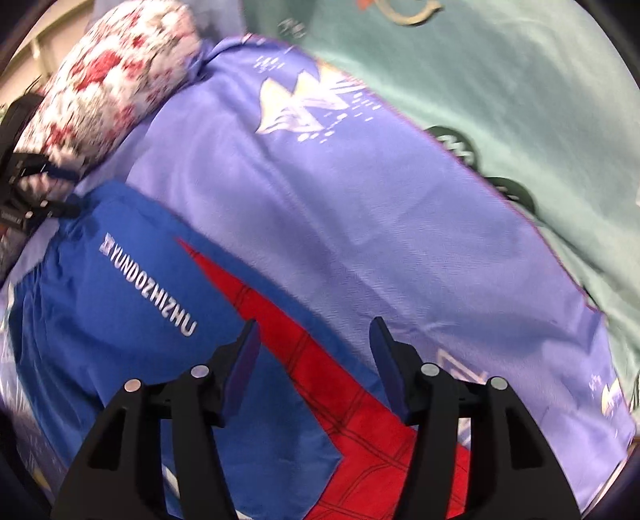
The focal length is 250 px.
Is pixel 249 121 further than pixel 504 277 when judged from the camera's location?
Yes

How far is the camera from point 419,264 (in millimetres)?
162

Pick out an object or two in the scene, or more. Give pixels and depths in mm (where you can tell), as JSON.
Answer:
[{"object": "lilac sheet", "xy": [320, 224], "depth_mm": 173}, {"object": "floral pillow", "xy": [108, 80]}]

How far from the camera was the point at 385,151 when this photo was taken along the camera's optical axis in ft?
0.65

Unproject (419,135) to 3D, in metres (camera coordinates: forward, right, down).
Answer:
(0.205, 0.103, -0.126)

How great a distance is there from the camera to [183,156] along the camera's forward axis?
0.20 m

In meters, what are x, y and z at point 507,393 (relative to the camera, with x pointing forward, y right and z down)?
(0.056, 0.066, 0.045)

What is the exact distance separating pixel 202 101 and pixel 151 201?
0.15m

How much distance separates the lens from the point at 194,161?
0.20 metres

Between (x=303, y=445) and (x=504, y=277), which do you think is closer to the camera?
(x=303, y=445)

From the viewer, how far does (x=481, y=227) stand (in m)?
0.17

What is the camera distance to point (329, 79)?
0.22 m

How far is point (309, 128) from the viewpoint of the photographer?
0.21 metres

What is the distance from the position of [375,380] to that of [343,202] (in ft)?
0.41

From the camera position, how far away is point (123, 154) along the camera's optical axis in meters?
0.22

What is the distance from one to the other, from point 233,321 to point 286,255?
56 millimetres

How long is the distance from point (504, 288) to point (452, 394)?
13.5 centimetres
